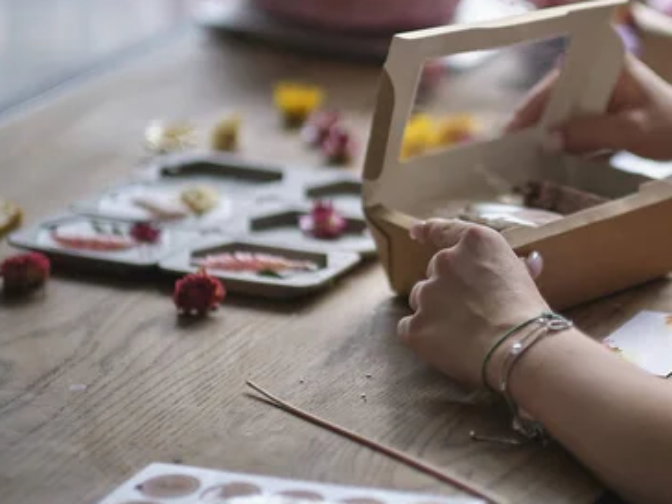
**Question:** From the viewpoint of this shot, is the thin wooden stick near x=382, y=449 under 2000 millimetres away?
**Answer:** yes

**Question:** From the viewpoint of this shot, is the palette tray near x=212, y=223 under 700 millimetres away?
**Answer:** no

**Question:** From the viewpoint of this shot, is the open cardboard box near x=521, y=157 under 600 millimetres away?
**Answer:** no

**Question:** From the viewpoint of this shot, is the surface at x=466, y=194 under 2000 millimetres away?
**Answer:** yes

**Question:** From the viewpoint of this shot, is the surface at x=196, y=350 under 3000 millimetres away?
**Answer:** yes

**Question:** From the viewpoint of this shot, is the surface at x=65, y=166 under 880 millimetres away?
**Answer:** no

